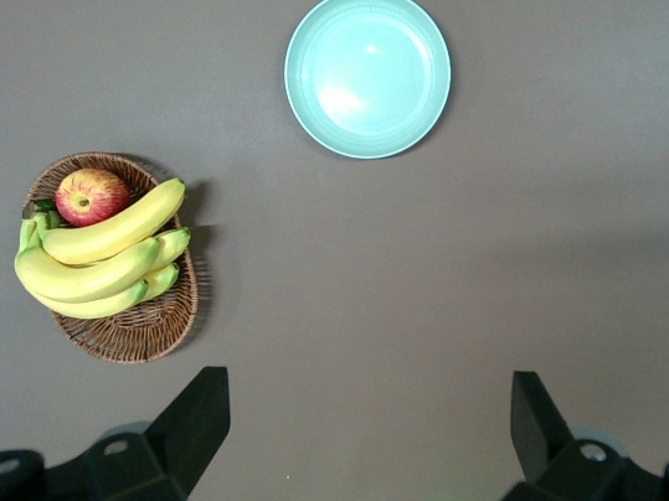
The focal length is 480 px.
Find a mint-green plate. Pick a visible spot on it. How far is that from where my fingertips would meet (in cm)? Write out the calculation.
Where the fingertips would meet: pixel (370, 399), depth: about 16.4 cm
Mint-green plate: pixel (368, 72), depth: about 59.0 cm
Ahead = object depth - fingertip depth = 59.0 - 16.4 = 42.6 cm
Right of the fingertips: about -3.0 cm
Down from the fingertips: about -24.0 cm
Total distance = sqrt(ahead^2 + right^2 + down^2) = sqrt(42.6^2 + (-3.0)^2 + (-24.0)^2) = 49.0 cm
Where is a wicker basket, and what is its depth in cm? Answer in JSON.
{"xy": [124, 342], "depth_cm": 64.1}
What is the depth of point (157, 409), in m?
0.68
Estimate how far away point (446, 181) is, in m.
0.61
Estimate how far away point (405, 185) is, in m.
0.62
